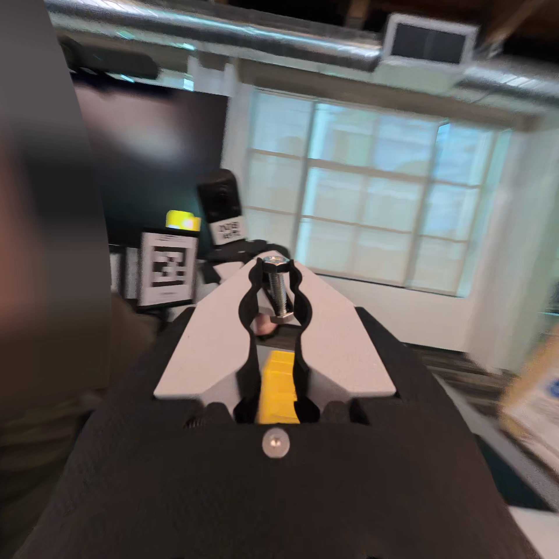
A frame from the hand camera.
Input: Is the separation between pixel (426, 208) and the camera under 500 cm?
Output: Yes.
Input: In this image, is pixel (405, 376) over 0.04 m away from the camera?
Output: Yes.
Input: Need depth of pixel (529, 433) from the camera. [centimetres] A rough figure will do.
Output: 34 cm.
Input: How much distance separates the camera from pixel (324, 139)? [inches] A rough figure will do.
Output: 112 in.
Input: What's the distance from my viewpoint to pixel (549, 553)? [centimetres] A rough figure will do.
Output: 32 cm.
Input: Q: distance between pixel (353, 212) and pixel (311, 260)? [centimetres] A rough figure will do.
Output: 80 cm.
